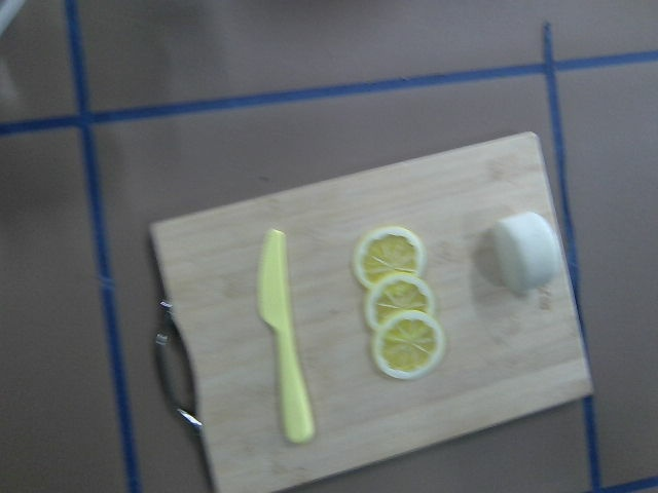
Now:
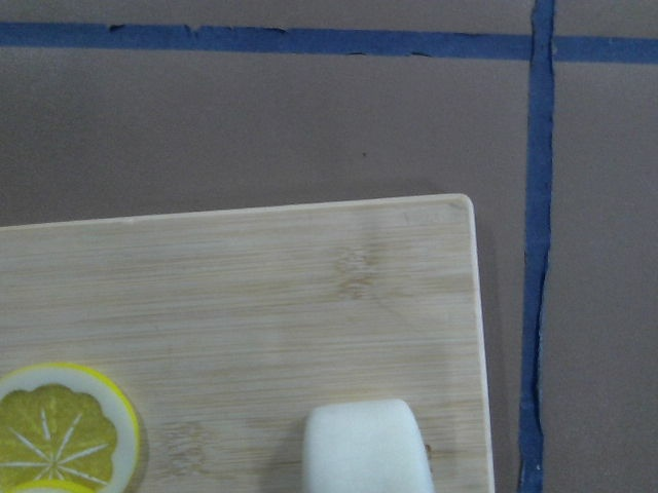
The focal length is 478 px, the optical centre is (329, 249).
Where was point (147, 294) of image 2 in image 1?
[415, 192]
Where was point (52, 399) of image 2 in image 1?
[387, 241]
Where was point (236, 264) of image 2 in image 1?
[449, 174]
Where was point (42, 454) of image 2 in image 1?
[387, 264]
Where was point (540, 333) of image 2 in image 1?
[566, 185]
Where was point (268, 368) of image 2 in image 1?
[469, 214]
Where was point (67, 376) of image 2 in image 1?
[391, 230]
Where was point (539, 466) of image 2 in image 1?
[574, 240]
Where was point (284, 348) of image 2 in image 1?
[473, 205]
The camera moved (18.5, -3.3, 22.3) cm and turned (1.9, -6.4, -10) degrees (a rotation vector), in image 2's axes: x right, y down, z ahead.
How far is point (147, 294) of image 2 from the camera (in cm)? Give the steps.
Same point in image 1: (415, 192)
Lens distortion: small
Without the rotation = (415, 192) rotated by (-1.9, 6.4, 10) degrees = (478, 227)
Shift in x = 478 − 147 = 331 px
Pixels from centre = 478 − 329 = 149 px
Depth = (focal length × move right − pixels from centre × move ahead) / shift = (478 × 18.5 − 149 × 22.3) / 331 = (8843 − 3322.7) / 331 = 5520.3 / 331 = 16.7 cm
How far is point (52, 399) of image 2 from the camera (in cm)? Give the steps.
Same point in image 1: (387, 241)
Lens distortion: small
Without the rotation = (387, 241) rotated by (-1.9, 6.4, 10) degrees = (441, 272)
Shift in x = 441 − 52 = 389 px
Pixels from centre = 441 − 329 = 112 px
Depth = (focal length × move right − pixels from centre × move ahead) / shift = (478 × 18.5 − 112 × 22.3) / 389 = (8843 − 2497.6) / 389 = 6345.4 / 389 = 16.3 cm
